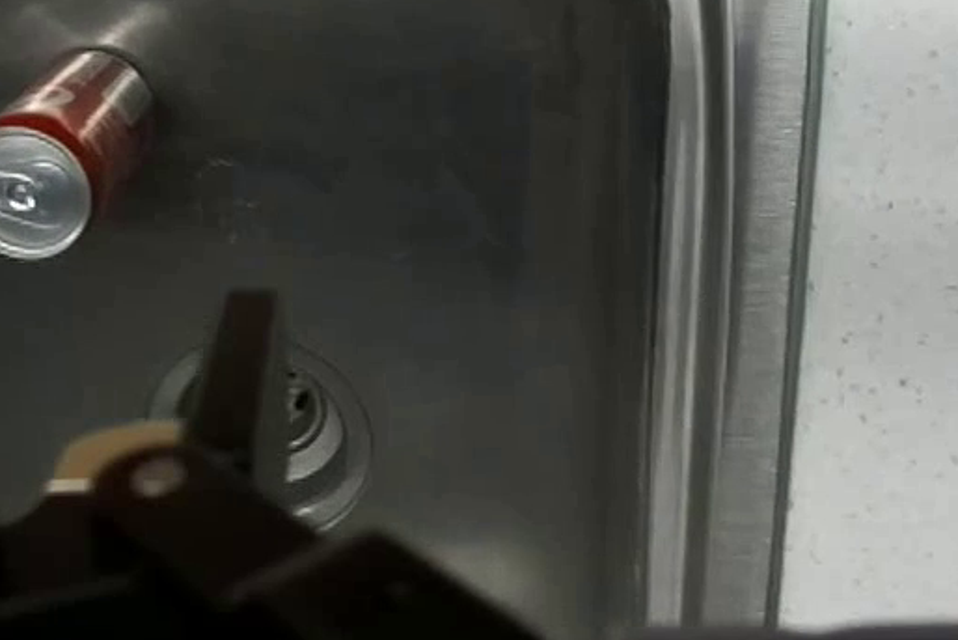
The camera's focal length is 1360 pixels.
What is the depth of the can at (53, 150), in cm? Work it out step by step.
True span ~ 5.3 cm
Edges: (5, 106), (108, 201)
Span in pixels = sqrt((108 - 5)**2 + (201 - 106)**2) = 140 px
Distance from the camera = focal length * true span / span in pixels = 1360 * 5.3 / 140 = 51.5 cm
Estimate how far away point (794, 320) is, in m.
0.484
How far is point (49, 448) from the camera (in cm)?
68.4
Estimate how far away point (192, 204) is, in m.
0.631
